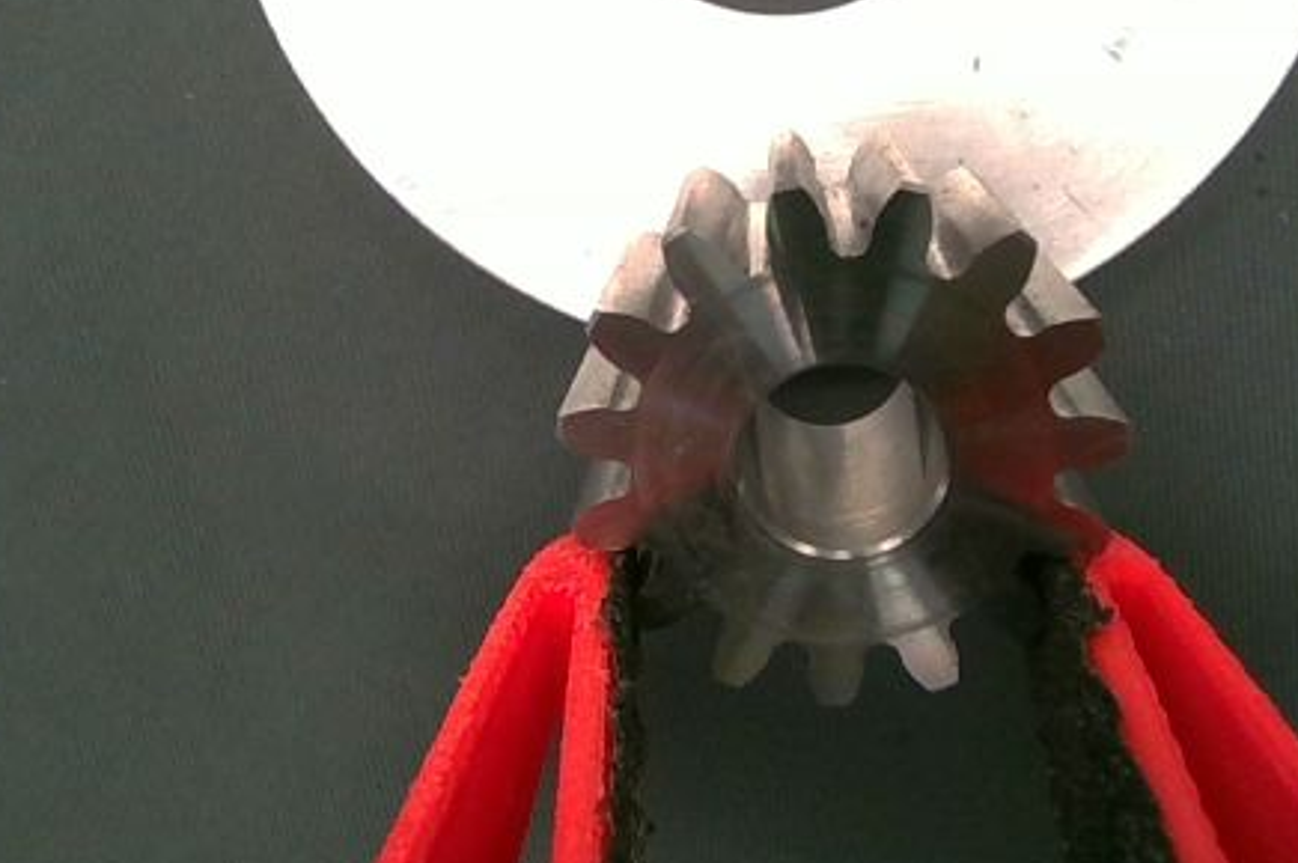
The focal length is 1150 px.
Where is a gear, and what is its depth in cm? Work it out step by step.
Position in the image: (811, 501)
Edge pixels: (670, 573), (1028, 237)
Span in the image = √((1028 - 670)² + (573 - 237)²) = 491 px
True span ≈ 3.6 cm
Distance from the camera = focal length · true span / span in the image = 1150 · 3.6 / 491 = 8.4 cm
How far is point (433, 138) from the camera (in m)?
0.151
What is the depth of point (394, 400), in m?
0.163
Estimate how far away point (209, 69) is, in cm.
15.4
